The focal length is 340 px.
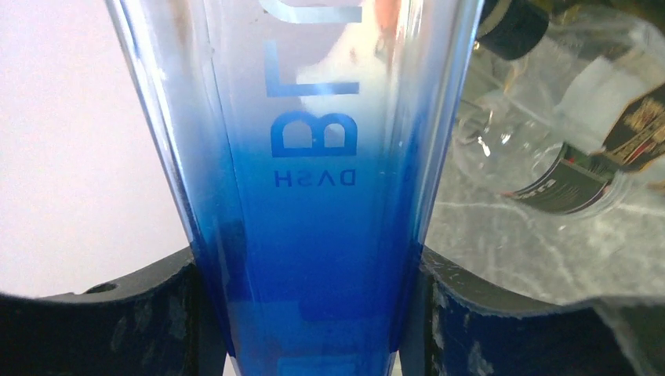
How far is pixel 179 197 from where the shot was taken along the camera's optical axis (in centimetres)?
8.8

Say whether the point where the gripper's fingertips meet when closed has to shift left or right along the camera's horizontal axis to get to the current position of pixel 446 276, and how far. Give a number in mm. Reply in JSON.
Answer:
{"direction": "right", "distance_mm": 38}

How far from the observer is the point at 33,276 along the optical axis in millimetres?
432

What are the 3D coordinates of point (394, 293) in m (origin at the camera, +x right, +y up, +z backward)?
(0.020, -0.033, -0.108)

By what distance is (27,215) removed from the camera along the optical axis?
444 mm

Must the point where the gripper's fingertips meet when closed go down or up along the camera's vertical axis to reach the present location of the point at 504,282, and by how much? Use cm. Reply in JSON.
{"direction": "down", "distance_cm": 9.2}

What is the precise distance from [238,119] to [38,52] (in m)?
0.596

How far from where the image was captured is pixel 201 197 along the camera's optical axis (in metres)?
0.088

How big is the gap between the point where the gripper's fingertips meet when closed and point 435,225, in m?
0.414

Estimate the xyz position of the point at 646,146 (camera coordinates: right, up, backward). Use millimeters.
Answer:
(198, 27, -211)

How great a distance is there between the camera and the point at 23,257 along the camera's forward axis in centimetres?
43.3

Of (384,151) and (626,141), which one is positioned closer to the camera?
(384,151)

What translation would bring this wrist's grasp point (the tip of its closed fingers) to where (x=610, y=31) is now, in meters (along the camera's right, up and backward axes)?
(0.153, 0.101, -0.027)

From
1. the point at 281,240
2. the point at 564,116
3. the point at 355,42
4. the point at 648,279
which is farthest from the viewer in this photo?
the point at 648,279

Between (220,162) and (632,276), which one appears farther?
(632,276)

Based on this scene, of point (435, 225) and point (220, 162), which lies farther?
point (435, 225)

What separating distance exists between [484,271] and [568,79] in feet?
0.975

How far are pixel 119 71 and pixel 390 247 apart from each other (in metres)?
0.594

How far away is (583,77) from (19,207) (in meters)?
0.615

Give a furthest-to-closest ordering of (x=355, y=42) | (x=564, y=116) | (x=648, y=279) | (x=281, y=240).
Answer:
(x=648, y=279), (x=564, y=116), (x=281, y=240), (x=355, y=42)

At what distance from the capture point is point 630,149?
0.688 ft

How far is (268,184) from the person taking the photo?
8.8cm

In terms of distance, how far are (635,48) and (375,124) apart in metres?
0.186

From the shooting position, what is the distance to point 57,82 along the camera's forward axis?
48.7 centimetres

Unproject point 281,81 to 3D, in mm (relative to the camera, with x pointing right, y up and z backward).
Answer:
(-11, 24, -76)

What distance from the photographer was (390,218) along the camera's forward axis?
0.095 meters

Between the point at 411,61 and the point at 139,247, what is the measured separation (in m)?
0.524
